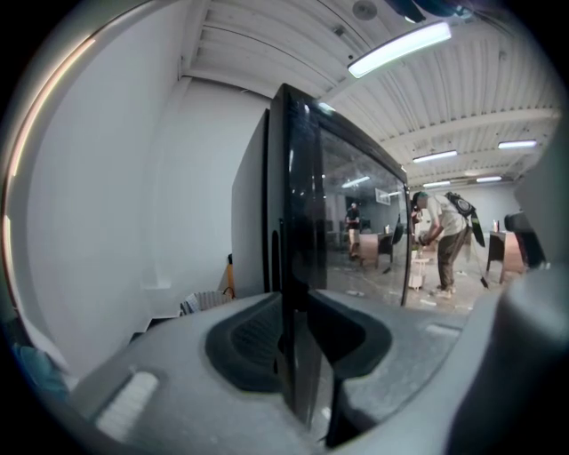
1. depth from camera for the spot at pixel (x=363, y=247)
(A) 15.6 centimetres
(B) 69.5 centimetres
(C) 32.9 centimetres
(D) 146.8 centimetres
A
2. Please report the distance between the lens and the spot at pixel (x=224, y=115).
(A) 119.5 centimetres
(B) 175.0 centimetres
A
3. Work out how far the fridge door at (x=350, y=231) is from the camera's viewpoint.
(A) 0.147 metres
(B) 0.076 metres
A
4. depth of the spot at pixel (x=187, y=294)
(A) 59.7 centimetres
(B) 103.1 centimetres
B
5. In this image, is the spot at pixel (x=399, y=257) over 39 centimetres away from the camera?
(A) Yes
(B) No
B
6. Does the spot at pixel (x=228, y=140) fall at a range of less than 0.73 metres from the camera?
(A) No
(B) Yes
A
